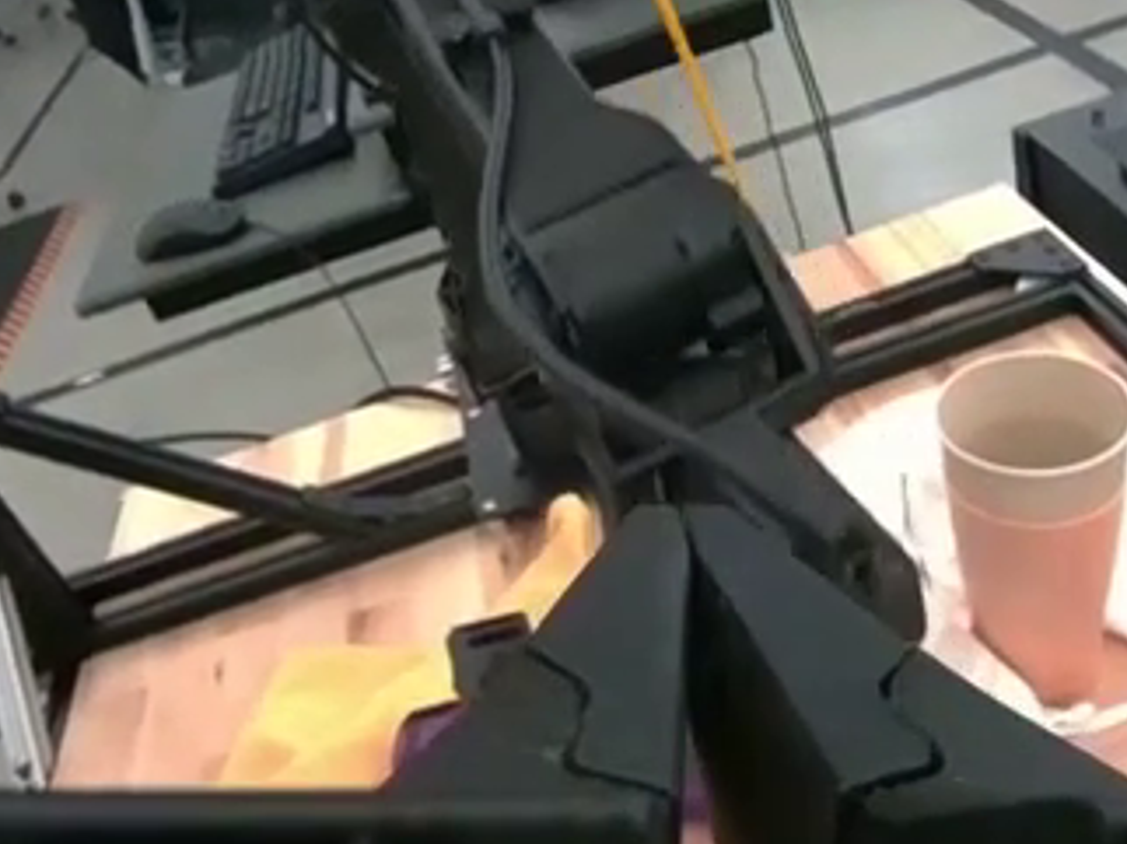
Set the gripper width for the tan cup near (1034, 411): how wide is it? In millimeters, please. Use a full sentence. To grasp the tan cup near (1034, 411), the gripper must open about 67 millimeters.
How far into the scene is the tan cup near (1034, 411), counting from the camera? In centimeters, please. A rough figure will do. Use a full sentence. In this image, the depth of the tan cup near (1034, 411) is roughly 52 centimeters.
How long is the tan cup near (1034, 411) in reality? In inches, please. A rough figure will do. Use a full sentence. Taking its longest dimension, the tan cup near (1034, 411) measures about 6 inches.
